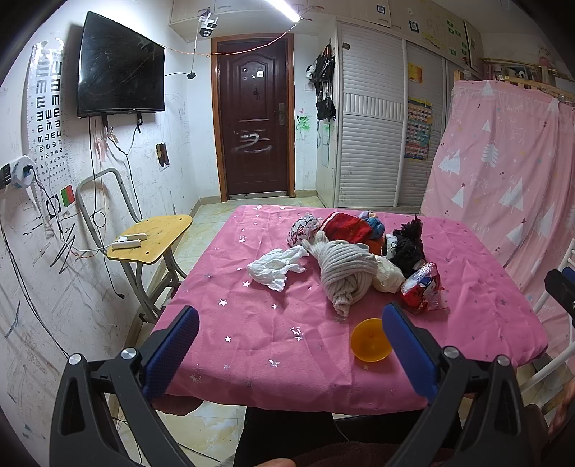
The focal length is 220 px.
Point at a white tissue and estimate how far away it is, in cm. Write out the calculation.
Location: (270, 269)
Edges: (257, 282), (307, 252)
Span in the image = √((307 − 257)² + (282 − 252)²) = 58 px
True span ≈ 8.0 cm
Depth = focal length × true span / span in the image = 220 × 8.0 / 58 = 30.3 cm
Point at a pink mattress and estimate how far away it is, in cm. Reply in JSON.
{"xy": [246, 357], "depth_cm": 19.1}
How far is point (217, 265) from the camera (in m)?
0.316
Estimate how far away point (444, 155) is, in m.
1.334
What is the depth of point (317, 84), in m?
1.697
